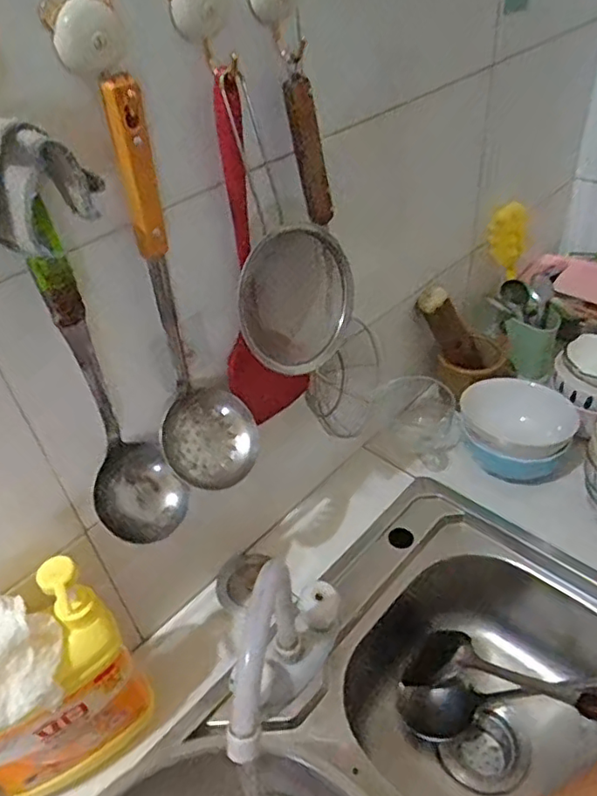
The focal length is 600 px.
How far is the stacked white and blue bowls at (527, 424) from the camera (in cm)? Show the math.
Opposite edges: (461, 424), (580, 424)
Actual span ≈ 15.9 cm
Span in pixels = 580 - 461 = 119 px
Distance = focal length · actual span / span in pixels = 600 · 15.9 / 119 = 80.2 cm
